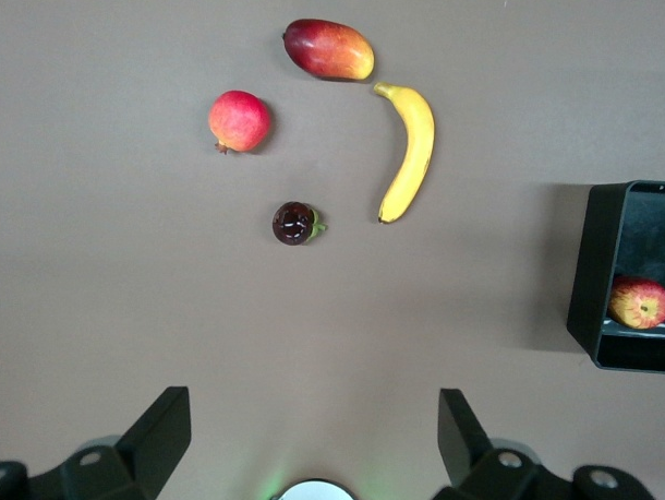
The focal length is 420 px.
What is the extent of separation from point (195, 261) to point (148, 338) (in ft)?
0.521

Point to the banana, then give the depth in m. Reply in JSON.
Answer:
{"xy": [410, 150], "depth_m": 0.567}

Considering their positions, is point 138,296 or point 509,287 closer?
point 509,287

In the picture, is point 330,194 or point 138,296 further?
point 138,296

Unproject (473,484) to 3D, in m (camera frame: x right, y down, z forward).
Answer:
(0.032, 0.052, 0.093)

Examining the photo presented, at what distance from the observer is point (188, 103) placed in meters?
0.617

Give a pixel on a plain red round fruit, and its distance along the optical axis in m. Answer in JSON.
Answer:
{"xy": [240, 120], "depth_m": 0.548}

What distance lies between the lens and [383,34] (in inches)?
22.62

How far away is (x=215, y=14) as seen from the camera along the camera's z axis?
1.934ft

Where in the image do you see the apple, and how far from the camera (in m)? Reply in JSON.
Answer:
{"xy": [639, 302], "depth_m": 0.546}

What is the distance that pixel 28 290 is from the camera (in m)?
0.698

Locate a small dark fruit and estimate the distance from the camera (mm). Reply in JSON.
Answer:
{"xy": [293, 224], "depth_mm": 585}

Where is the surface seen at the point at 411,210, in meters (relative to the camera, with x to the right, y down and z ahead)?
(0.116, -0.058, 0.617)

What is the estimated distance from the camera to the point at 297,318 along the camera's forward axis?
2.182ft

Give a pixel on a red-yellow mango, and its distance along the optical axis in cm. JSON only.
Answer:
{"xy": [327, 48], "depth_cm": 53.3}

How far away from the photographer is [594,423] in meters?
0.654

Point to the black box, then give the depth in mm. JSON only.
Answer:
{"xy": [599, 269], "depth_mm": 540}

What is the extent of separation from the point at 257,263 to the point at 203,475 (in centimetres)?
39.8

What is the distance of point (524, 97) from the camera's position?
573 millimetres

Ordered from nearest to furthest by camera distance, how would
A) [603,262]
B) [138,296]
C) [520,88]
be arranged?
1. [603,262]
2. [520,88]
3. [138,296]

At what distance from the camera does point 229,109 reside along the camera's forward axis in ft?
1.792

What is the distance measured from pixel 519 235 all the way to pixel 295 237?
0.324 metres

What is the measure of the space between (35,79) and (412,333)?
68.2 centimetres
